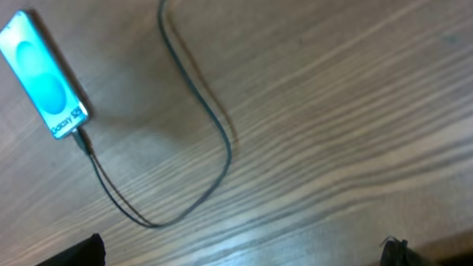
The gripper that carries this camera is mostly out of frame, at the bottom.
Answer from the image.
Query: How much should the end effector move right or left, up or down, and forward or back to get to the phone in m? Number only. Count right and down and forward as positive.
Result: [-0.261, -0.028, +0.287]
